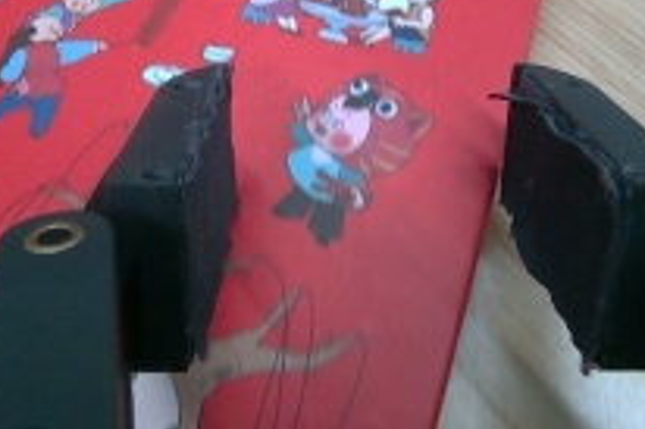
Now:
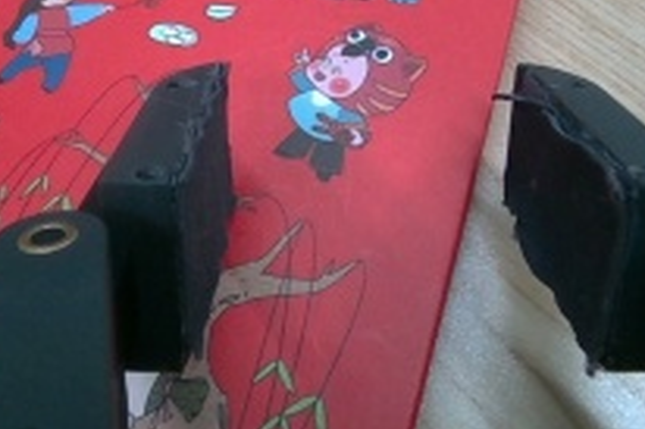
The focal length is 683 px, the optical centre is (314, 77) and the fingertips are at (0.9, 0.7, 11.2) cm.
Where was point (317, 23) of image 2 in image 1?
[319, 71]
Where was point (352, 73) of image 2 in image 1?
[354, 128]
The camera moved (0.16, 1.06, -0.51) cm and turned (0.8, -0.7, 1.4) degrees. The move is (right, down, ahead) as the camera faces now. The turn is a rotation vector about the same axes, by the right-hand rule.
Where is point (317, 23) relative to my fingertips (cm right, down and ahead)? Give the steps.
In image 1: (319, 71)
Lens distortion: small
With the camera's turn undone = (319, 71) rotated by (-0.8, 0.7, -1.4) degrees = (327, 80)
Shift in y = 80 - 23 = 57 px
Pixels from centre = 80 - 77 = 3 px
Depth = (focal length * move down - pixels from centre * move ahead) / shift = (683 * 1.06 - 3 * (-0.51)) / 57 = (723.98 - (-1.53)) / 57 = 725.51 / 57 = 12.7 cm
Right of the camera = (x - centre x) * depth / focal length = (317 - 314) * 12.7 / 683 = 0.1 cm
Down from the camera = (y - centre y) * depth / focal length = (23 - 77) * 12.7 / 683 = -1.0 cm
Offset = (right, down, depth) - fingertips = (0.1, -1.0, 12.7) - (0.9, 0.7, 11.2) = (-0.8, -1.7, 1.5) cm
Between the fingers? no
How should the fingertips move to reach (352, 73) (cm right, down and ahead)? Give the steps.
In image 1: (354, 128)
Lens distortion: small
With the camera's turn undone = (354, 128) rotated by (-0.8, 0.7, -1.4) degrees = (364, 137)
Shift in y = 137 - 73 = 64 px
Pixels from centre = 137 - 77 = 60 px
Depth = (focal length * move down - pixels from centre * move ahead) / shift = (683 * 1.06 - 60 * (-0.51)) / 64 = (723.98 - (-30.6)) / 64 = 754.58 / 64 = 11.8 cm
Right of the camera = (x - centre x) * depth / focal length = (352 - 314) * 11.8 / 683 = 0.7 cm
Down from the camera = (y - centre y) * depth / focal length = (73 - 77) * 11.8 / 683 = -0.1 cm
Offset = (right, down, depth) - fingertips = (0.7, -0.1, 11.8) - (0.9, 0.7, 11.2) = (-0.2, -0.8, 0.6) cm
Between the fingers? maybe
